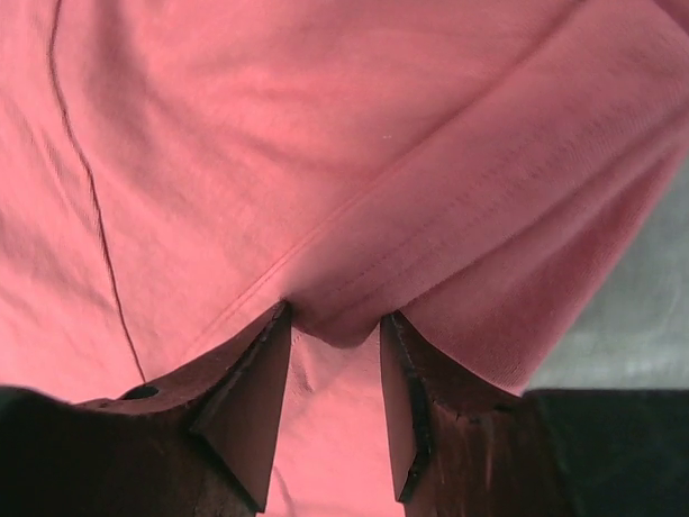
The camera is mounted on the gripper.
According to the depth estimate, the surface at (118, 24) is 128 millimeters from the camera.
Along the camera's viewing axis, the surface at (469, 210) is 121 millimeters out.
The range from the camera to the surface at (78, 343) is 203 millimeters.
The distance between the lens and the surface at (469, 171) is 118 millimeters.
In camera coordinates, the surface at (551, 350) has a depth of 143 millimeters.
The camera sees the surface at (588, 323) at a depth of 135 millimeters.
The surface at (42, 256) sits 183 millimeters from the camera.
